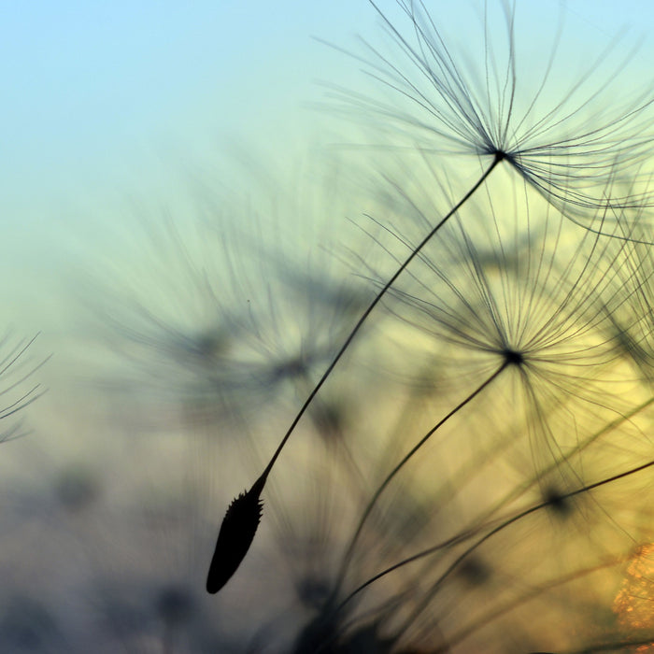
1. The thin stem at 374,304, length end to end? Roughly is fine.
12 mm.
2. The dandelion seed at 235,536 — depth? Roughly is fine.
36 mm.
